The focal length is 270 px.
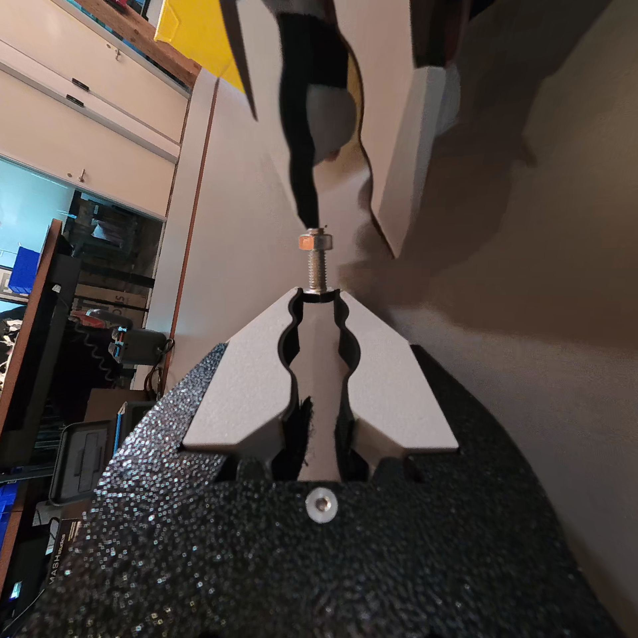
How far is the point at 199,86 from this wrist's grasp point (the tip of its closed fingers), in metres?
0.682

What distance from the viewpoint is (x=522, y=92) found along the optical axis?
109mm

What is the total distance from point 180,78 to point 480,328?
3.941 meters

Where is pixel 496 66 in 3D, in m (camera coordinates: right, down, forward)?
(0.079, -0.111, 0.118)

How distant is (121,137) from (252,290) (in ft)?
15.316

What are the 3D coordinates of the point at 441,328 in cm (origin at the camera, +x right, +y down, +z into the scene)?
(5.2, 0.4, 11.4)

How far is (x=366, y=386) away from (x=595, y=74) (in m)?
0.134

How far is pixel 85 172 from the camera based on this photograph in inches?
123.10

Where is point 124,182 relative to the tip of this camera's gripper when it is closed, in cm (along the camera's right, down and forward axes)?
(-246.8, -171.4, 325.0)

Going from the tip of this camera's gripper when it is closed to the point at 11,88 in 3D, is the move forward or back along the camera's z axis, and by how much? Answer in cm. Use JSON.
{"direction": "forward", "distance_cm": 262.9}

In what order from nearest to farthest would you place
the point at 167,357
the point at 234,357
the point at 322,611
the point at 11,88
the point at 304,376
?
the point at 322,611 < the point at 234,357 < the point at 304,376 < the point at 167,357 < the point at 11,88

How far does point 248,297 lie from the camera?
239 millimetres

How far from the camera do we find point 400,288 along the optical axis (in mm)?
132

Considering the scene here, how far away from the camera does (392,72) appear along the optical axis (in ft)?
0.266

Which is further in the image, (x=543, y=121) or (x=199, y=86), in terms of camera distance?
(x=199, y=86)

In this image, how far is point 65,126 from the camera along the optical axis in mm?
3054

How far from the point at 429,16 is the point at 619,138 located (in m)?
0.072

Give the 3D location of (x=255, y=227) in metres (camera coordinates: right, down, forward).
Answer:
(-0.062, -0.088, 0.258)

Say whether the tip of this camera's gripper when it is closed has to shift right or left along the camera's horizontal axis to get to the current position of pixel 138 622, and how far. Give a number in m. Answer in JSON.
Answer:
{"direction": "left", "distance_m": 0.025}

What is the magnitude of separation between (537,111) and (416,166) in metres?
0.057

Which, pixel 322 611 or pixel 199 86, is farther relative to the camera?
pixel 199 86

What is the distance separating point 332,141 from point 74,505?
1.753 ft

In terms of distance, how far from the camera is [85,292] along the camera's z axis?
3108 millimetres

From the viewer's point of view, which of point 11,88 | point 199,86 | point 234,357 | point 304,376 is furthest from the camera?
point 11,88

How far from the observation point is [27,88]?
2869mm

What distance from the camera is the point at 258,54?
0.372 feet
